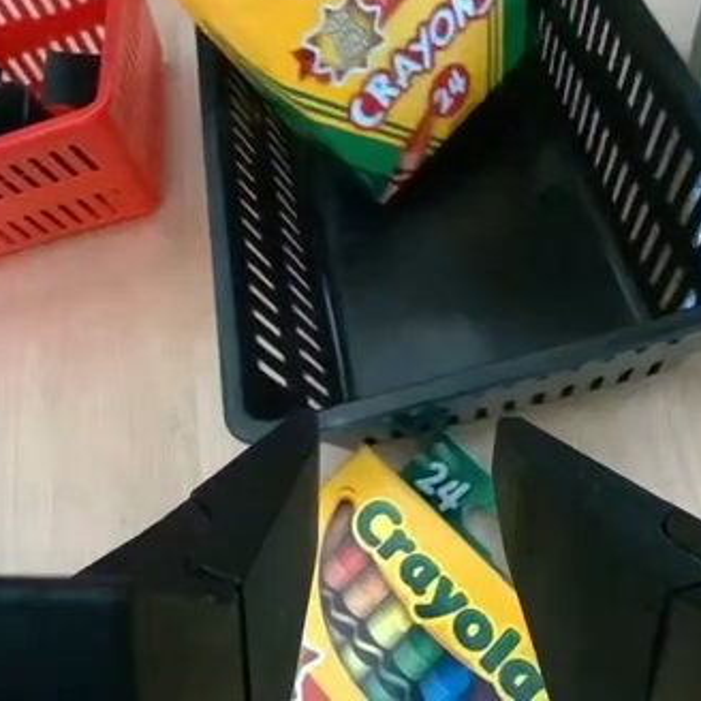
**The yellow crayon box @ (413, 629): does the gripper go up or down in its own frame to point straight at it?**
Move down.

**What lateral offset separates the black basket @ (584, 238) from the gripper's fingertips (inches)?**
Roughly 2.4 in right.

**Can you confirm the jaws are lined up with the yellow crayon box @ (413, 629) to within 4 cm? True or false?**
False.

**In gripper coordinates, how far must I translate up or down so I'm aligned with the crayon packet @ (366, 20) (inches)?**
Shift 2.7 in up.

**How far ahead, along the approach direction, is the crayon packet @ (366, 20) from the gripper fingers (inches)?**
About 4.0 in along the axis.

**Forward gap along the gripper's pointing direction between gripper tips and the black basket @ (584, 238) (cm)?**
Approximately 10.2 cm.

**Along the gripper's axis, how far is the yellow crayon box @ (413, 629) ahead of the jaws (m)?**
0.018 m forward.

